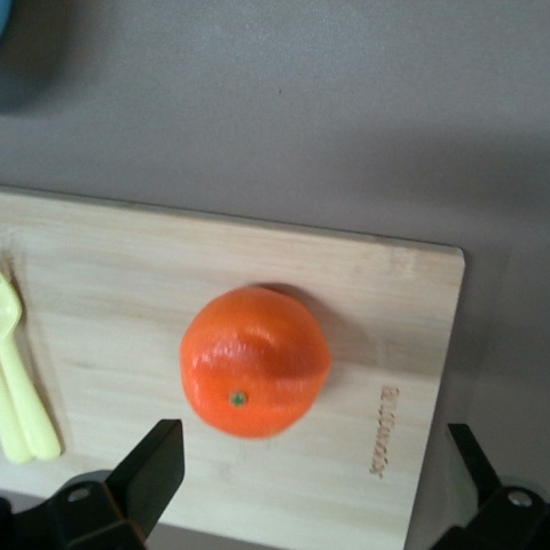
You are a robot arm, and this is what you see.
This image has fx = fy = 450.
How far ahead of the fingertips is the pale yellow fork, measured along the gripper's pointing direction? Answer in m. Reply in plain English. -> About 0.116 m, forward only.
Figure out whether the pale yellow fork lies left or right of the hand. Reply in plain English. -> Pretty sure it's left.
